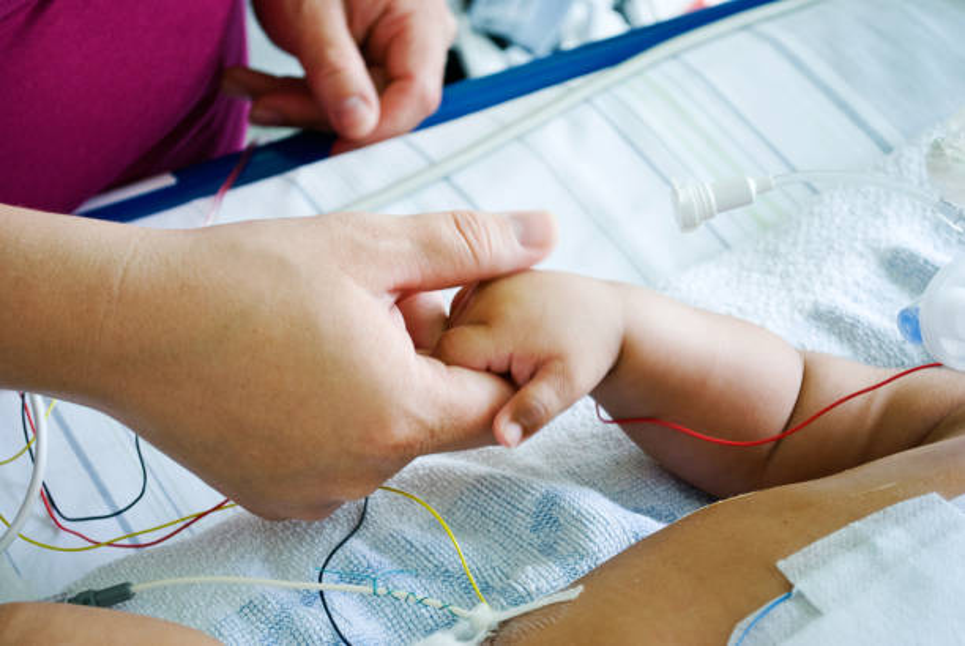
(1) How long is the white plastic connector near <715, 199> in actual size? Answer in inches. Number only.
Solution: 1.2
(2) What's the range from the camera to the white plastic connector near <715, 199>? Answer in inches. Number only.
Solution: 14.9
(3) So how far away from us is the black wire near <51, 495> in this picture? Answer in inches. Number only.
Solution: 15.9
